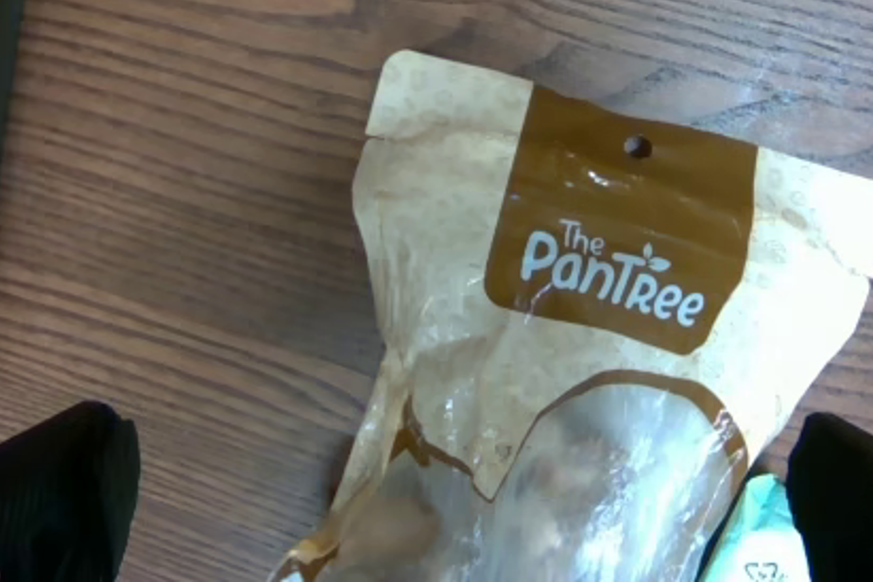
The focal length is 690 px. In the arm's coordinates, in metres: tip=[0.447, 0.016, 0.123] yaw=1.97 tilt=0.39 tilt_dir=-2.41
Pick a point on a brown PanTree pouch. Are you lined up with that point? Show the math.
Brown PanTree pouch: at (625, 260)
Spot straight below the gripper: (496, 301)
Gap right in the image ≈ 0.033 m
Gap up in the image ≈ 0.011 m
Image right, in the arm's axes = (cos(yaw), sin(yaw)) = (cos(1.97), sin(1.97)) = (-0.389, 0.921)
Image up, in the arm's axes = (-sin(yaw), cos(yaw)) = (-0.921, -0.389)
Move = gap right × image right + gap up × image up = 0.033 × (-0.389, 0.921) + 0.011 × (-0.921, -0.389) = (-0.023, 0.026) m
Target = tip + move = (0.447, 0.016) + (-0.023, 0.026) = (0.424, 0.042) m
Distance to move = √((-0.023)² + 0.026²) = 0.035 m
Lined up (within 0.02 m)? 0.035 ≥ 0.02, so no
